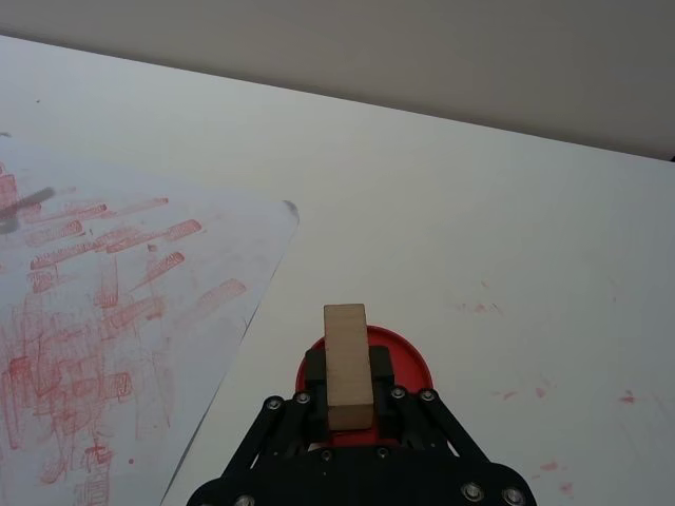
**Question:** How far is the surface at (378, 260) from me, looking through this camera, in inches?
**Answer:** 10.1

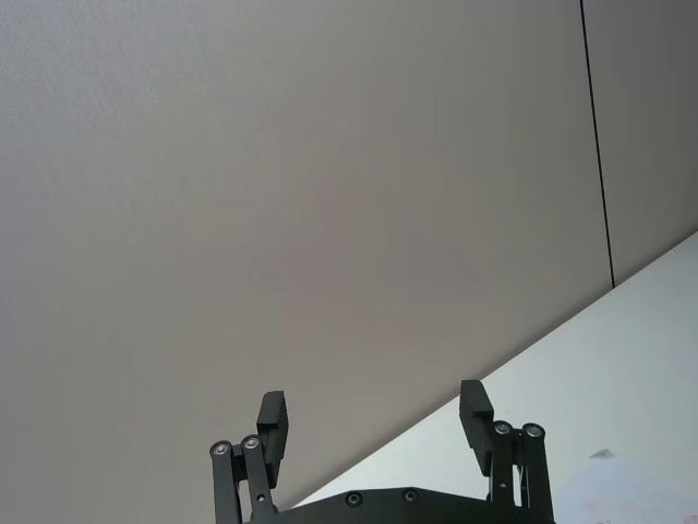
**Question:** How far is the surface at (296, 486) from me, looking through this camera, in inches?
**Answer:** 14.8

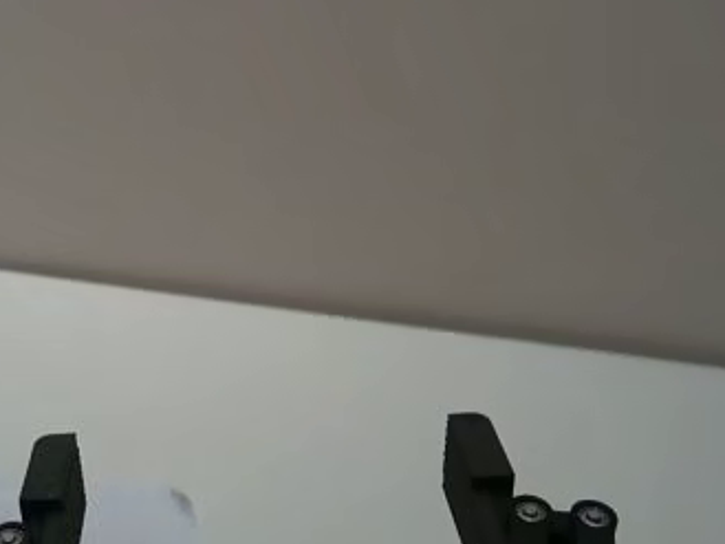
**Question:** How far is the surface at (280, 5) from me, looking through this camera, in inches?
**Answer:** 15.3

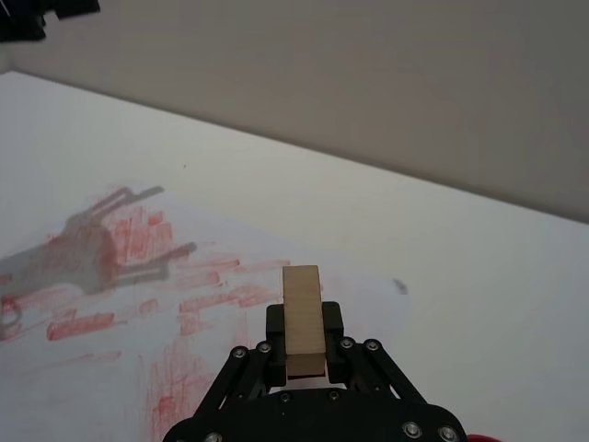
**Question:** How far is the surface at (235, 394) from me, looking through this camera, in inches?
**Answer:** 4.8

